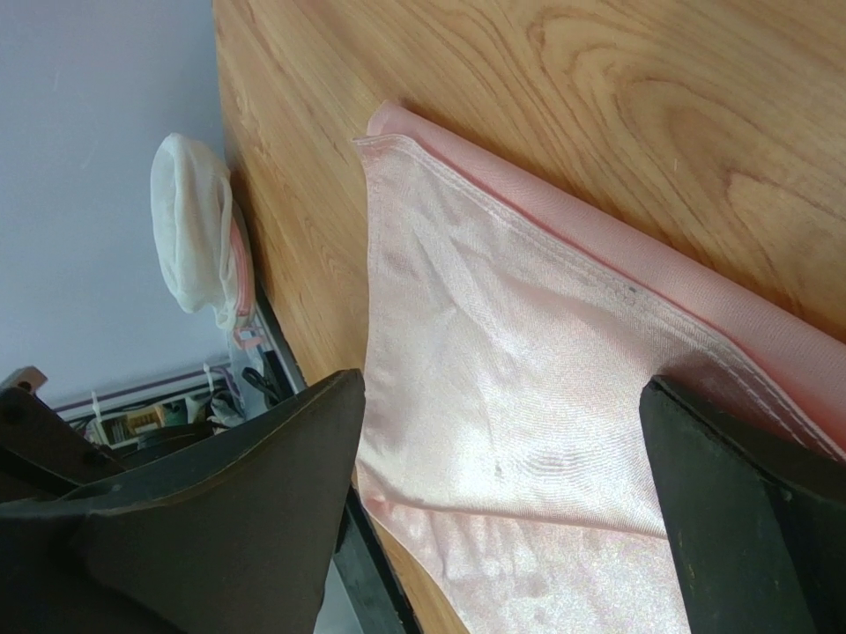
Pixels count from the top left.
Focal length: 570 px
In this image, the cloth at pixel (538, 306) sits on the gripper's right.
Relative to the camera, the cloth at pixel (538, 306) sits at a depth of 17.9 centimetres.
